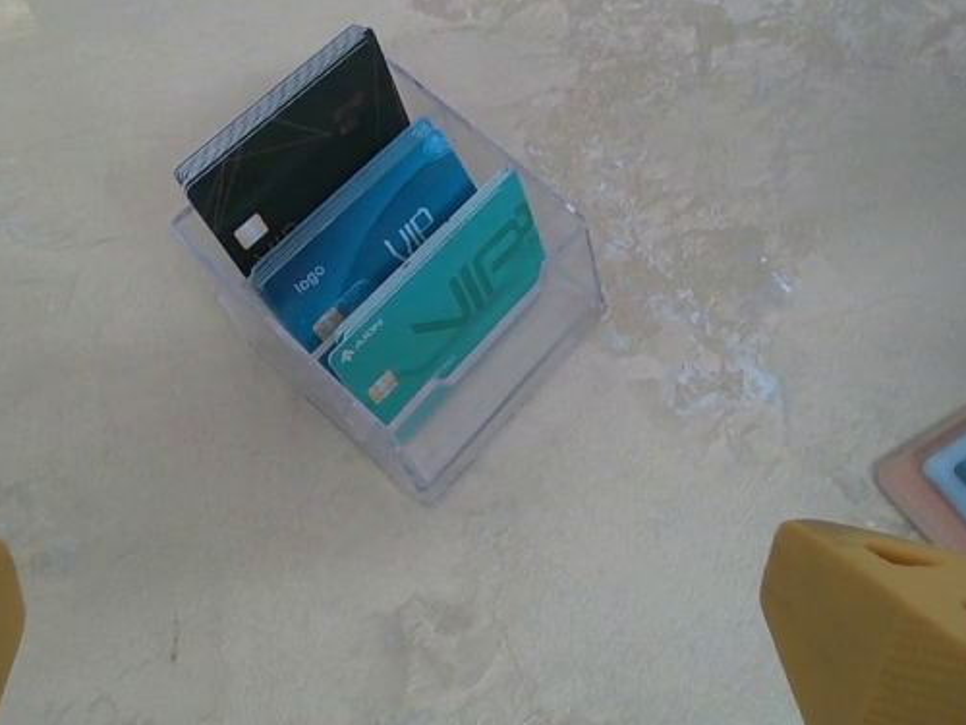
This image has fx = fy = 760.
gripper to the black credit card at (310,136) move?? left right up down fwd back
Answer in a sentence. Answer: From the current fingertip position, the black credit card at (310,136) is reached by moving 2.5 cm left, 0.4 cm up and 18.9 cm forward.
What's the horizontal offset of the card holder at (451,418) from the tool tip in this view? Answer in a sentence. Answer: Relative to the jaws, the side-to-side position of the card holder at (451,418) is 2.4 cm right.
What's the sideways correction so the jaws line up with the blue card at (377,219)? Answer in a sentence. Answer: In the left-right direction, the blue card at (377,219) is displaced from the claw by 0.2 cm left.
How far forward must the end effector still travel before its fingertips come level with the blue card at (377,219)? Answer in a sentence. Answer: Along the gripper's pointing direction, the blue card at (377,219) lies ahead of the fingertips by 17.4 cm.
fingertips to the card holder at (451,418), forward component along the tool axis only? Answer in a sentence. Answer: The forward distance from the fingertips along the gripper's pointing direction to the card holder at (451,418) is 15.1 cm.
